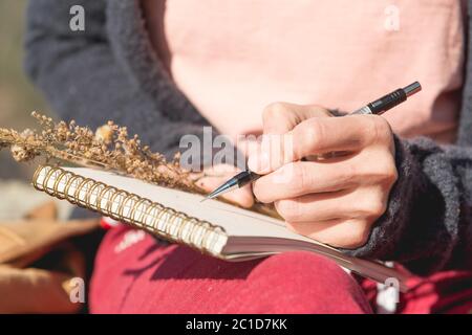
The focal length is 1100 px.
### Pixel (119, 278) and the notebook spiral binding: which one is nearer to the camera?
The notebook spiral binding

### what depth is the pen at (365, 109) at
About 60.4 centimetres

### How far is the spiral notebook from where the picture was taken?
About 55.1 centimetres

### If I'm looking through this camera, how far away is pixel (374, 2)?
About 68.9 centimetres

### Compute the depth of pixel (370, 136) in camera coordinates.
About 56.3 centimetres

### Estimate the distance that separates the pen at (365, 109) and the notebook spiral binding at (129, 209).
About 14.4 centimetres

